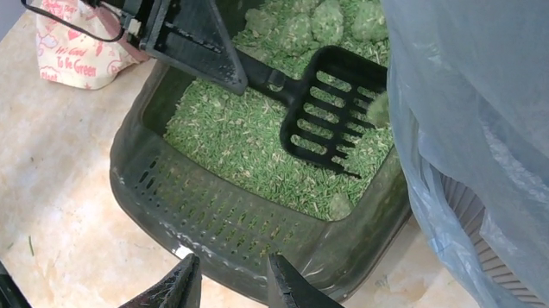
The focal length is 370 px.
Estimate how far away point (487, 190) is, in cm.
12.3
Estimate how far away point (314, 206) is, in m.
0.328
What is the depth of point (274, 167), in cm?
35.1
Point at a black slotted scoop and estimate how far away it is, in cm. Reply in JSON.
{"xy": [324, 99], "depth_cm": 34.9}
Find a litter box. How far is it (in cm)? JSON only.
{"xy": [195, 211], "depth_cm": 30.3}
